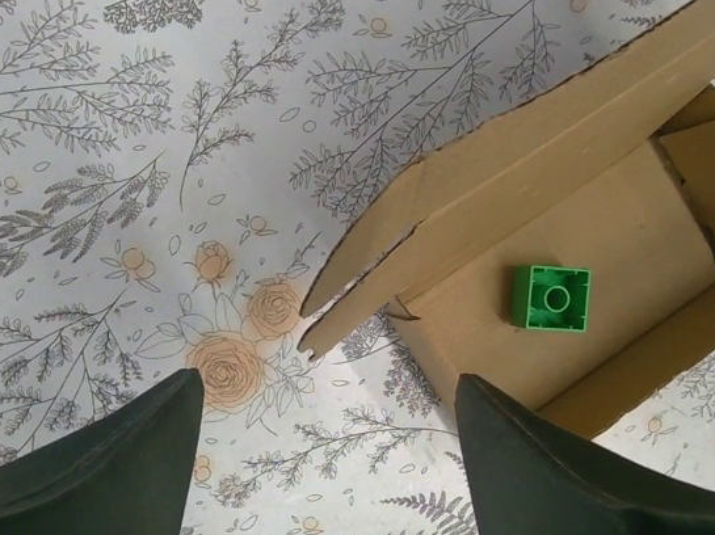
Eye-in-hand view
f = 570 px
Operator: To keep the green cube @ (551, 289) in the shot while discarding one half, left or right, which half goes? Return JSON.
Robot: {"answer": "left"}
Operator: If I slice the image with a vertical cut through the gripper, which piece, left or right, would contain the green cube @ (551, 289)? Return JSON.
Robot: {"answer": "right"}
